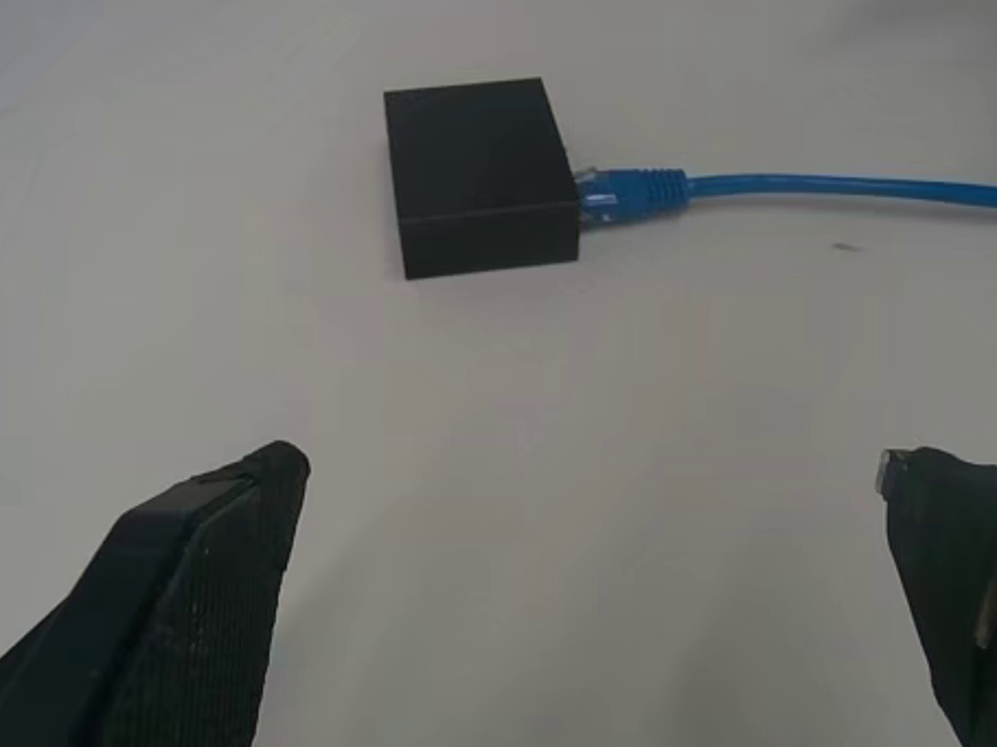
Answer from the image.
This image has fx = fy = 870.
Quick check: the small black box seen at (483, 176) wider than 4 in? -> no
